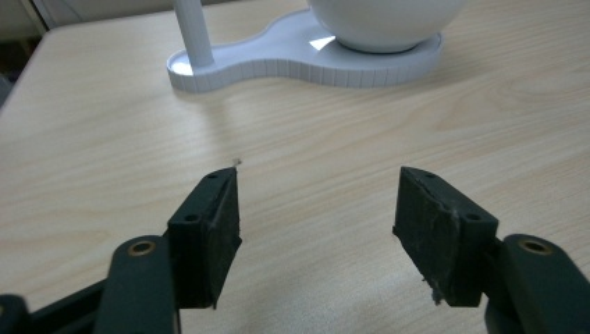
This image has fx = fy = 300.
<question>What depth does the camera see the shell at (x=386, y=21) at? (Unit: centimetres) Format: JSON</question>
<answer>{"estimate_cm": 21.5}</answer>
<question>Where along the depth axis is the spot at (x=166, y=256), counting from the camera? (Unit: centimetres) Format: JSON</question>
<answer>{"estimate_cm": 6.2}</answer>
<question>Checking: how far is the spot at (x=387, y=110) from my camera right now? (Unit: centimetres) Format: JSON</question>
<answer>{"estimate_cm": 23.8}</answer>
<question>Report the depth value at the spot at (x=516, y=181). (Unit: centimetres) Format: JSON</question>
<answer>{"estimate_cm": 18.0}</answer>
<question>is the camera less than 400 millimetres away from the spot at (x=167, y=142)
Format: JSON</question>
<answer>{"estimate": true}</answer>
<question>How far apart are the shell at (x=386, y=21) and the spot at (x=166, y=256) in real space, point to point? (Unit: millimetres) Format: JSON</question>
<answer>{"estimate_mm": 217}</answer>
